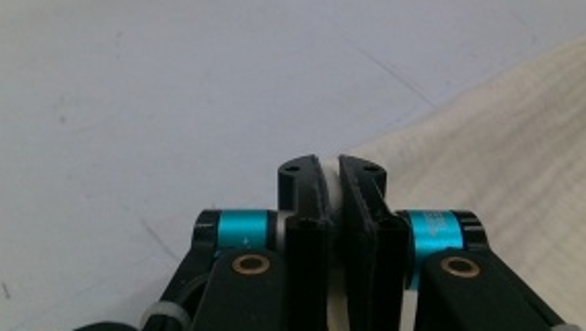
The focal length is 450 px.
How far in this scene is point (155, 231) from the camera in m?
0.14

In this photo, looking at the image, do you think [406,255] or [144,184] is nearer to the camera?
[406,255]

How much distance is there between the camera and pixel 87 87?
18.3cm

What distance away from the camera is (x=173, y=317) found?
6.5cm

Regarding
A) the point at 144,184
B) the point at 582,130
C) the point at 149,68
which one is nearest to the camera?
the point at 144,184

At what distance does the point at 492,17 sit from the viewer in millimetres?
294

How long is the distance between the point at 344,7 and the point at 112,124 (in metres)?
0.16

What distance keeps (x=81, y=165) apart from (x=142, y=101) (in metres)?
0.04

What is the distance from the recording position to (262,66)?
21.3 centimetres

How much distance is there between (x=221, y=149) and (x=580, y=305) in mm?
136

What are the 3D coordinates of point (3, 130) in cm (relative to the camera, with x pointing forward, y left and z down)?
(16.0, 10.7, -1.3)

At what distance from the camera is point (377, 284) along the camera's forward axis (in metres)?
0.08

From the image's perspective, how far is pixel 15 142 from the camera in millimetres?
157

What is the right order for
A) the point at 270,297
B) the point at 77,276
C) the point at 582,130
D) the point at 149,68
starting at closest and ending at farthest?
the point at 270,297
the point at 77,276
the point at 149,68
the point at 582,130

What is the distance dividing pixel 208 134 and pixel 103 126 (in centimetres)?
4.0

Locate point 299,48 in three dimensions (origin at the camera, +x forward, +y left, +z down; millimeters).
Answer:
(229, -3, -60)

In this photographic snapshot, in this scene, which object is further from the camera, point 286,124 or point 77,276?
point 286,124

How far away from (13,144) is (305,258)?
130 millimetres

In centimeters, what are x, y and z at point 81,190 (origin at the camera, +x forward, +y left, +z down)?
(14.9, 7.2, 0.8)

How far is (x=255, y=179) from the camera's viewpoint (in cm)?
16.5

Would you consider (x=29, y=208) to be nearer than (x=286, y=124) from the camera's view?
Yes

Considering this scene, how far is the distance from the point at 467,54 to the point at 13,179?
23.2 centimetres

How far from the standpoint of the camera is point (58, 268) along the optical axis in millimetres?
129
